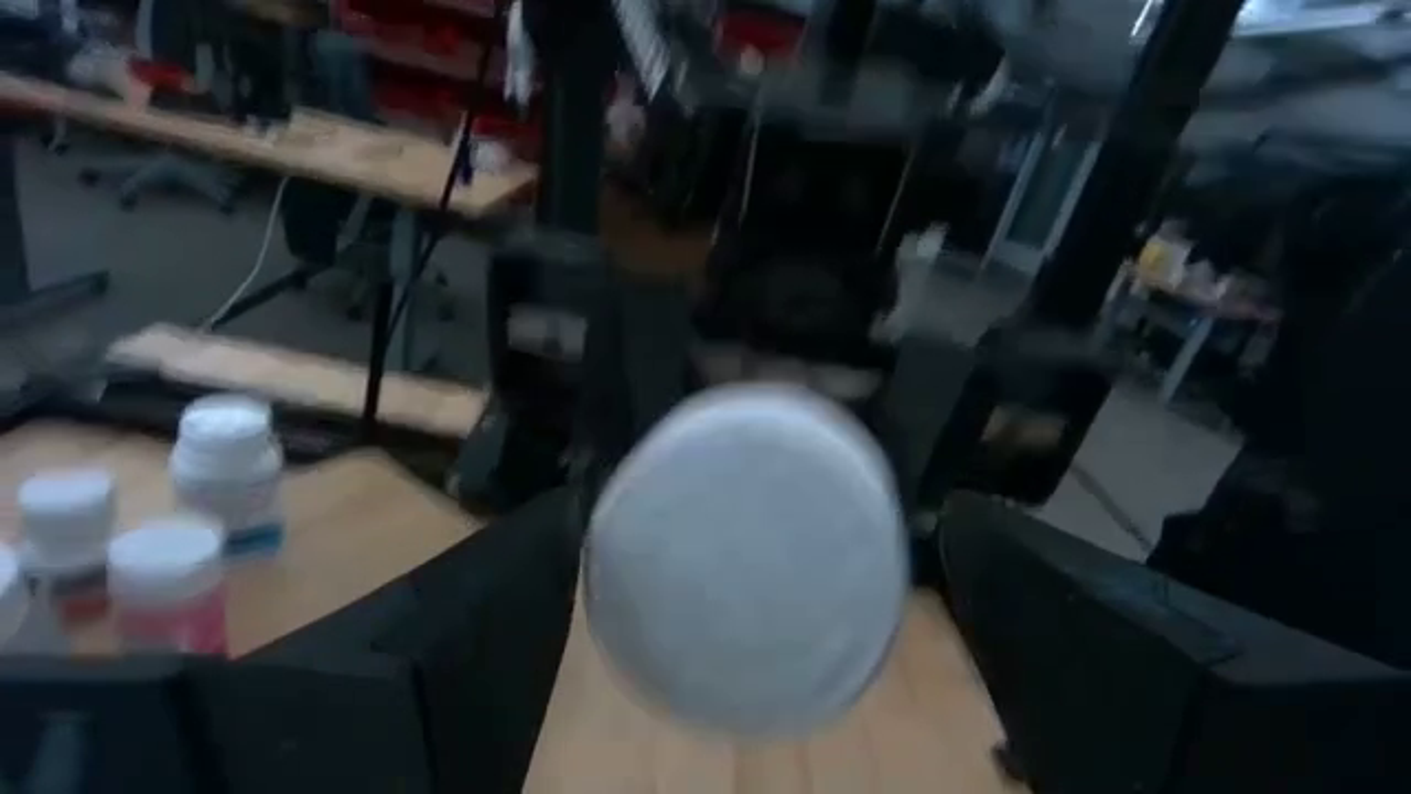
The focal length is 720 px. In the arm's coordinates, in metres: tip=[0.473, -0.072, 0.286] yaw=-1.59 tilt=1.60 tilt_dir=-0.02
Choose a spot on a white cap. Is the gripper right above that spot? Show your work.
White cap: pixel (746, 572)
Going straight down, the gripper lands at: (776, 527)
Offset right in the picture ≈ -0.006 m
Offset up in the picture ≈ -0.015 m
Picture right, in the arm's axes = (cos(yaw), sin(yaw)) = (cos(-1.59), sin(-1.59)) = (-0.019, -1.000)
Picture up, in the arm's axes = (-sin(yaw), cos(yaw)) = (1.000, -0.019)
Move = offset right · picture right + offset up · picture up = -0.006 · (-0.019, -1.000) + (-0.015) · (1.000, -0.019) = (-0.015, 0.006) m
Goal = tip + move = (0.473, -0.072) + (-0.015, 0.006) = (0.458, -0.066) m
Distance to move = √((-0.015)² + 0.006²) = 0.016 m
Lined up (within 0.02 m)? 0.016 < 0.02, so yes
